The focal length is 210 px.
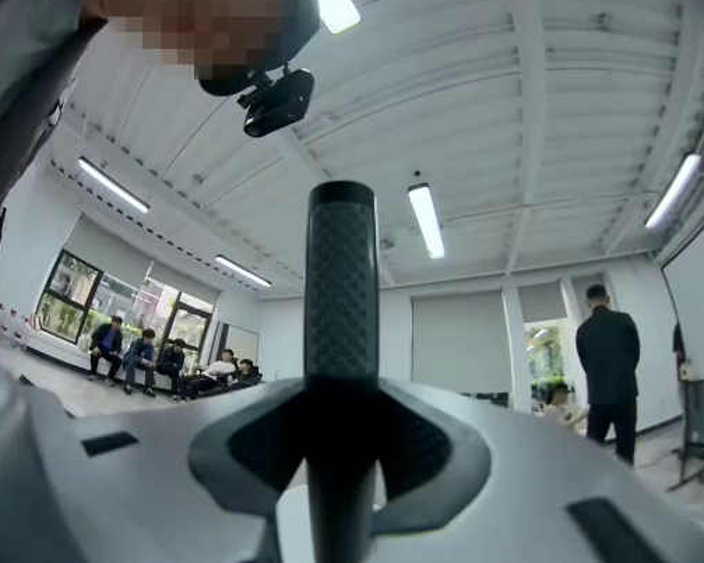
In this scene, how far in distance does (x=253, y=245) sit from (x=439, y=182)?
110.19 inches

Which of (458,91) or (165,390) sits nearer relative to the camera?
(458,91)

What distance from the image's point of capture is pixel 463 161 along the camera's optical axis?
1596mm

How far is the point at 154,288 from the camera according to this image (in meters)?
3.322

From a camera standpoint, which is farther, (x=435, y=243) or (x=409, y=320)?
(x=409, y=320)

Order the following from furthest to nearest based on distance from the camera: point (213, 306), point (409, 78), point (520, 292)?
point (213, 306) > point (520, 292) > point (409, 78)

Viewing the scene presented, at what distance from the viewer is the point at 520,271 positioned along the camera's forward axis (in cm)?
286.0

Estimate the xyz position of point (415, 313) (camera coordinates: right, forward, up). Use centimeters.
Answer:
(108.4, 351.6, -55.3)

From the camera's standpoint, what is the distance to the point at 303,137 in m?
1.549

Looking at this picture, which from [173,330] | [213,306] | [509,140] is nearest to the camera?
[509,140]

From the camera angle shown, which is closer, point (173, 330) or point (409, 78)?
point (409, 78)

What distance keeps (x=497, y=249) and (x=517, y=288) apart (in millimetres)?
771

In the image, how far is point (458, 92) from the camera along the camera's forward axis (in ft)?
3.558

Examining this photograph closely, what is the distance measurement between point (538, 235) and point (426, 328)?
215.8 cm

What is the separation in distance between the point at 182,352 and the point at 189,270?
1713 millimetres

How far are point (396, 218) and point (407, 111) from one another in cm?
122.6

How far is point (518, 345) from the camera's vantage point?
2535 millimetres

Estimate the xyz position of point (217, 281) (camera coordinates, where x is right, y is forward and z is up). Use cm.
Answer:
(-309.5, 434.7, -2.2)

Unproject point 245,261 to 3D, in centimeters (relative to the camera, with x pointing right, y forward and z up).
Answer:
(-205.8, 377.7, 36.6)

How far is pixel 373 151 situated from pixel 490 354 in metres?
3.102

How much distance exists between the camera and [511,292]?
2831 millimetres

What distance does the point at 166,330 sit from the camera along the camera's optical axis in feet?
11.291

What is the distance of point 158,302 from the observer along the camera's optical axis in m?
3.374
